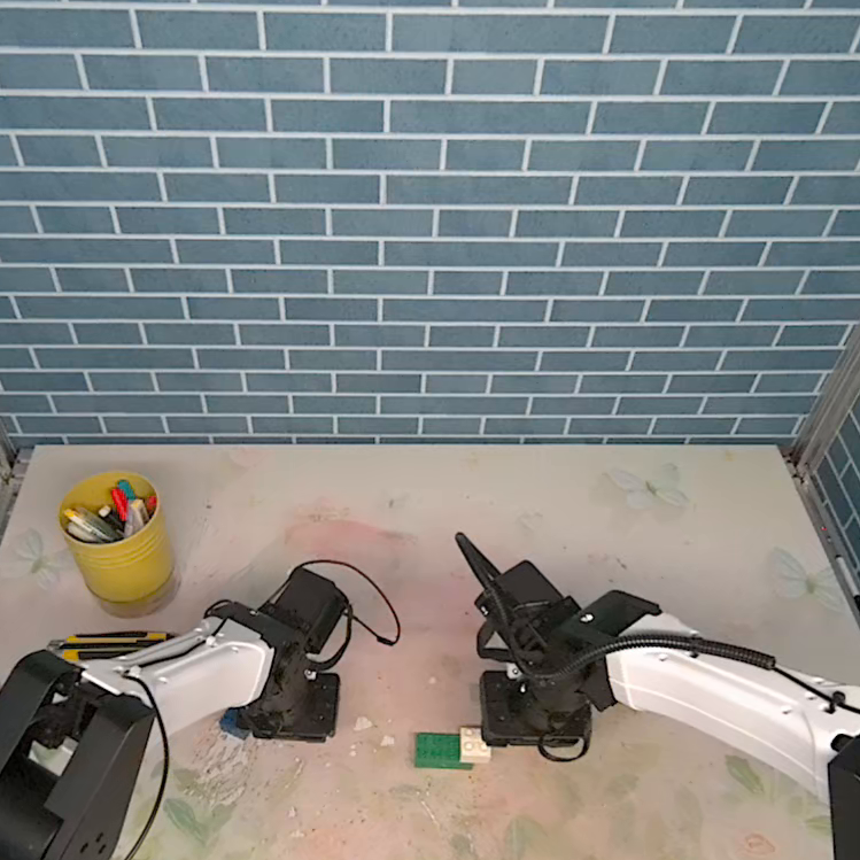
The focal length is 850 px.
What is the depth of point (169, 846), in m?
0.873
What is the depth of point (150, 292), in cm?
106.1
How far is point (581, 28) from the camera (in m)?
0.828
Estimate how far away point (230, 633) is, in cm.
67.1
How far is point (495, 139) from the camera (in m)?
0.911
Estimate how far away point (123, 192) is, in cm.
95.8
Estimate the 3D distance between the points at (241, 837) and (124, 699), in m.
0.428
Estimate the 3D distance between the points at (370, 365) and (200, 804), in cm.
60.1
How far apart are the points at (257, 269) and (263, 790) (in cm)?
61.5
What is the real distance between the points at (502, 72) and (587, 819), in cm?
77.9
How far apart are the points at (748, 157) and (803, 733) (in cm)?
70.2
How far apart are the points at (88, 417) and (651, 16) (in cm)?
86.3
